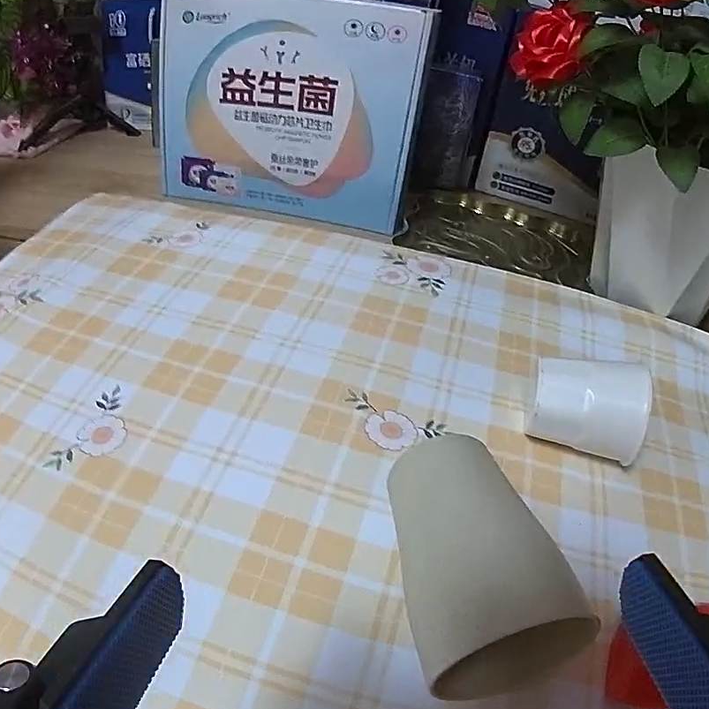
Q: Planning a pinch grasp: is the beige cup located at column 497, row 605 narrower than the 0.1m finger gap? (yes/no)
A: yes
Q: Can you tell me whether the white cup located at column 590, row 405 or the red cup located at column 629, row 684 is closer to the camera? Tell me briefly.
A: the red cup
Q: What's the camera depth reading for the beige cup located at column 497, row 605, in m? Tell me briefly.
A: The depth is 0.176m.
